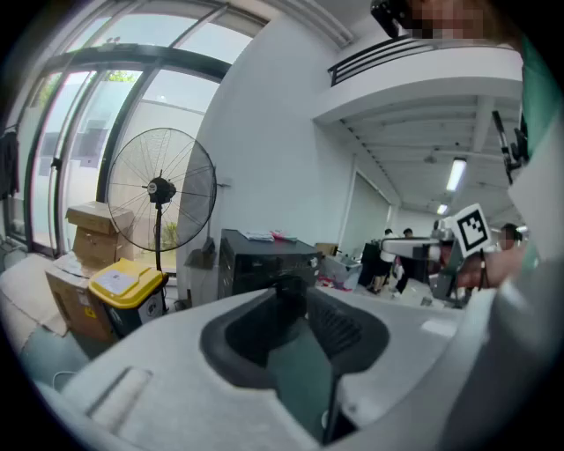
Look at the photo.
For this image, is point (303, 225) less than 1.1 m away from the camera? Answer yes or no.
no

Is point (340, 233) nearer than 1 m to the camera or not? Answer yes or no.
no

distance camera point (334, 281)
Close to 1.80 m.

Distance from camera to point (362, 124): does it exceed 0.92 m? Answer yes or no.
yes

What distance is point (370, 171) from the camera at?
The depth is 2.59 m.

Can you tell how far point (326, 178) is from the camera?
I'd say 1.84 m.

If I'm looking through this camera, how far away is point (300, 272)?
Roughly 0.79 m.

